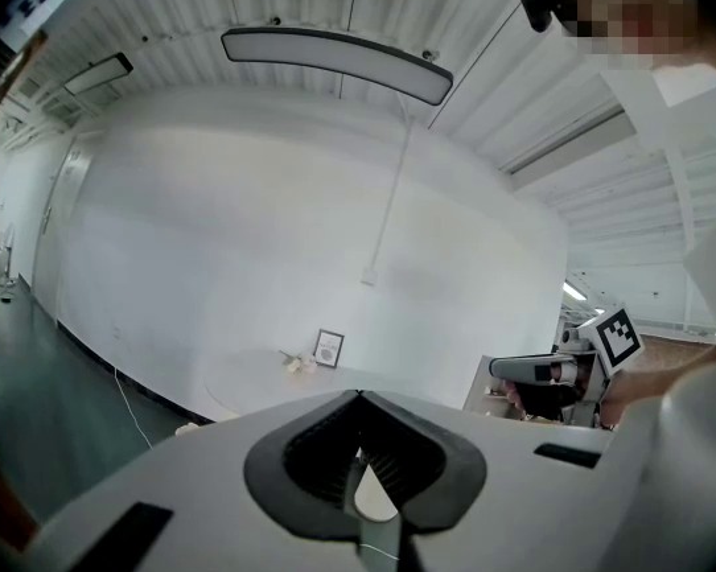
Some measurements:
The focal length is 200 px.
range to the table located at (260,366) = 86 centimetres
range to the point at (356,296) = 121 centimetres
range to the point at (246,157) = 114 centimetres
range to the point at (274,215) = 116 centimetres
